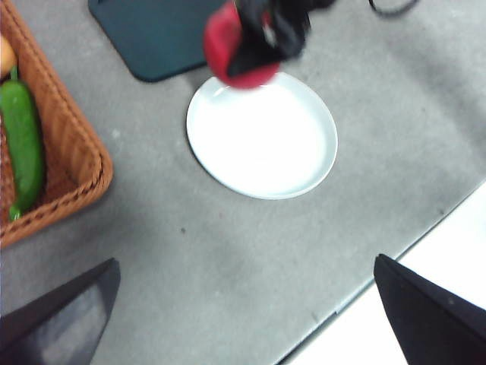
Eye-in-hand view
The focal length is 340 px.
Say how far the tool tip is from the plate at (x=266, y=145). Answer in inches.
12.2 in

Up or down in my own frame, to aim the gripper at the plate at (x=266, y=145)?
Down

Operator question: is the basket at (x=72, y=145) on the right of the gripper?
No

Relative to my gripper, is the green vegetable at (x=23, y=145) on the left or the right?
Left

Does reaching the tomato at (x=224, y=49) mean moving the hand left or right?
Left

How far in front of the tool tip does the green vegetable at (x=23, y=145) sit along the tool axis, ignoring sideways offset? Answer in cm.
21.4 cm

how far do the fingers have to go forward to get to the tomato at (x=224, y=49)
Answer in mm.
229 mm

